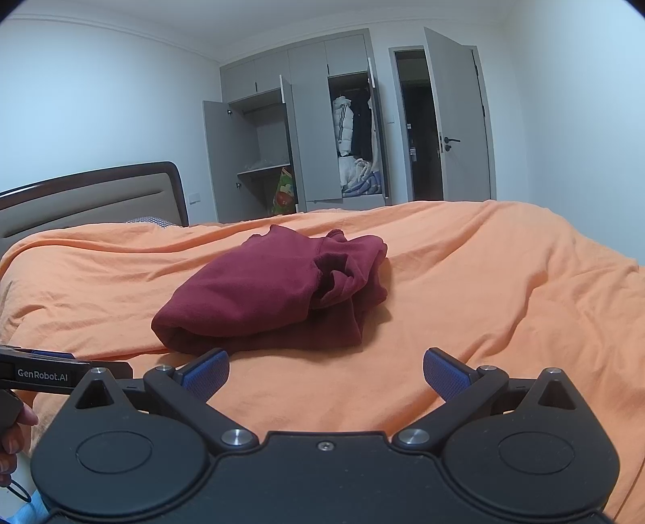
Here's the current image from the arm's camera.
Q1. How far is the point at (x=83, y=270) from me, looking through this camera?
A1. 51 cm.

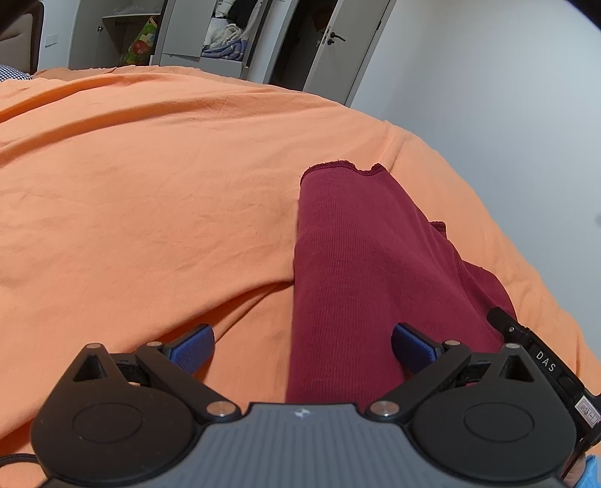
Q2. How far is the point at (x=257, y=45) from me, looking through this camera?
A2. 197 cm.

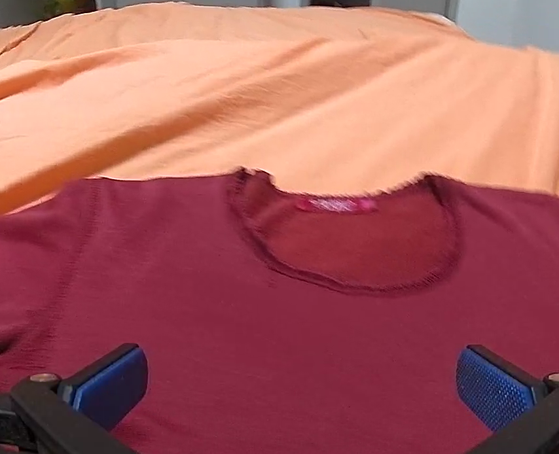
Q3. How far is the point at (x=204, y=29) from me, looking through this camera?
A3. 116 cm.

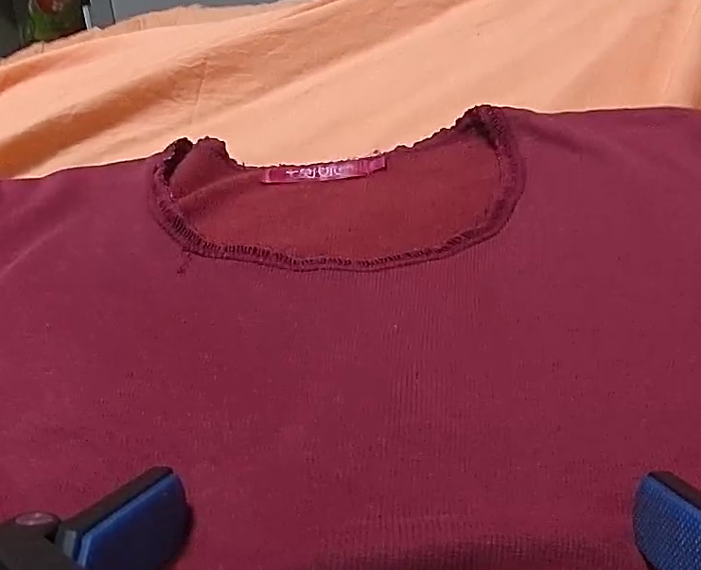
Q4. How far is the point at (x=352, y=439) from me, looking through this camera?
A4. 16 cm.

